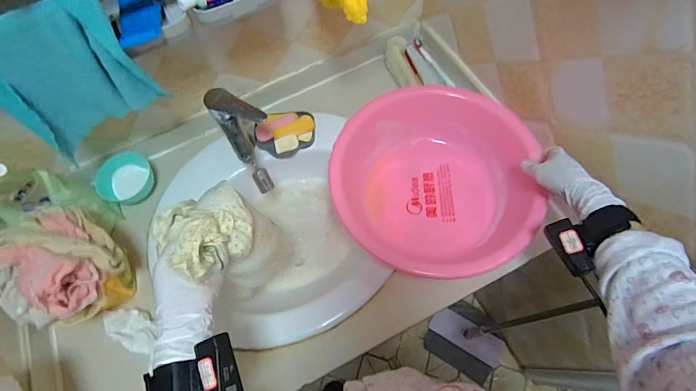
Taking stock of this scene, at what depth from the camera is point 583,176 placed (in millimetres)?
506

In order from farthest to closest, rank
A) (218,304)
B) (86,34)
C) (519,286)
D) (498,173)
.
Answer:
(519,286) → (498,173) → (218,304) → (86,34)

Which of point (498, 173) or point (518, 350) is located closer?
point (498, 173)

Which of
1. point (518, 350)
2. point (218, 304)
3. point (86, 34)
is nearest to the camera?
point (86, 34)

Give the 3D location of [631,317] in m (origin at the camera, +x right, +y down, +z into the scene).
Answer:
(0.301, 0.129, 0.401)

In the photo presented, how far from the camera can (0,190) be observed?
21.09 inches

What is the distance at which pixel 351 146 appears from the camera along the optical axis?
64.8cm

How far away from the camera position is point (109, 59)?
471mm

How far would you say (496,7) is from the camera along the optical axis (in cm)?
62.3

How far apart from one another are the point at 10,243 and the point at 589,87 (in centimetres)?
82.0

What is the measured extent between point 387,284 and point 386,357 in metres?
0.760

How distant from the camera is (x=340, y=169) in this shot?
0.624 metres

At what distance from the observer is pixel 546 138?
0.652m

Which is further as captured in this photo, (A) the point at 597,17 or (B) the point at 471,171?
(B) the point at 471,171

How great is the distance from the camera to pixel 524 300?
1.063 metres

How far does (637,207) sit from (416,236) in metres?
0.326

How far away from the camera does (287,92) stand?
81.7 centimetres

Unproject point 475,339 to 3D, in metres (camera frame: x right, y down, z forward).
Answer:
(0.431, 0.486, 1.275)

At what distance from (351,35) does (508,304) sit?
933mm

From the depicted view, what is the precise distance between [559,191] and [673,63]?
18.5 centimetres

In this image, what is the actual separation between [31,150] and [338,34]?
0.593 m

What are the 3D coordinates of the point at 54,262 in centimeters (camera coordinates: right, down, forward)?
(-38.6, 8.9, 49.8)

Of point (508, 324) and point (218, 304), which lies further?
point (508, 324)
